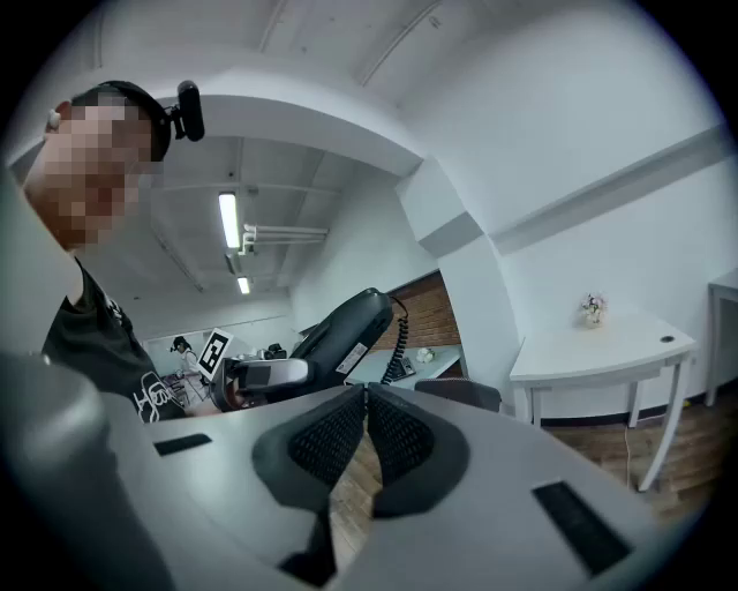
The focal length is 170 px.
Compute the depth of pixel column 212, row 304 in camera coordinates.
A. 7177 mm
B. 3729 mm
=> B.
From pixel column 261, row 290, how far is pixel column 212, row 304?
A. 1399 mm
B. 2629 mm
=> A.
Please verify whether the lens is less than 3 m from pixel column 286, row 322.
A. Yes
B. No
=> B.
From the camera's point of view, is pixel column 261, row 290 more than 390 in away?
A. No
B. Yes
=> A.
